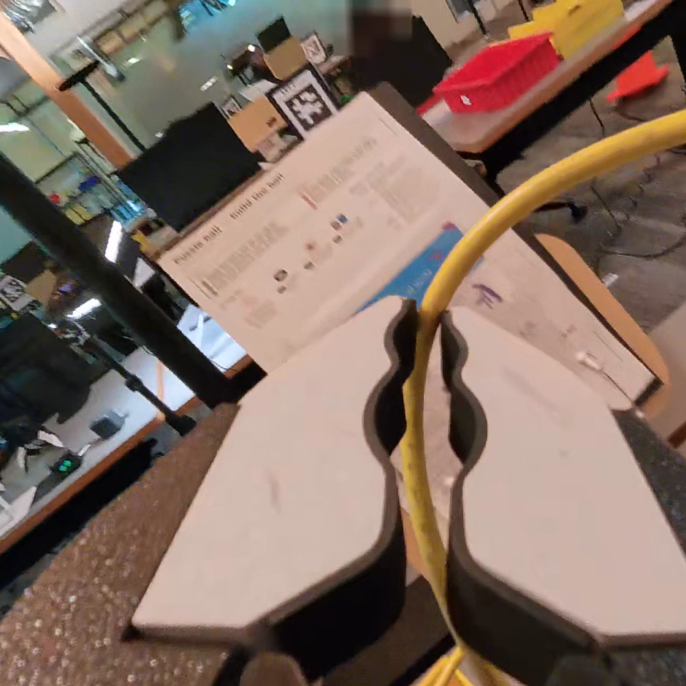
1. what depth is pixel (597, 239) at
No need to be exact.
Its depth is about 237 centimeters.
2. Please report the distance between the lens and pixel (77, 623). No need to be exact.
That's 7 centimeters.
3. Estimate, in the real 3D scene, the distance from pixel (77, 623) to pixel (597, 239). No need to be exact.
~261 centimeters
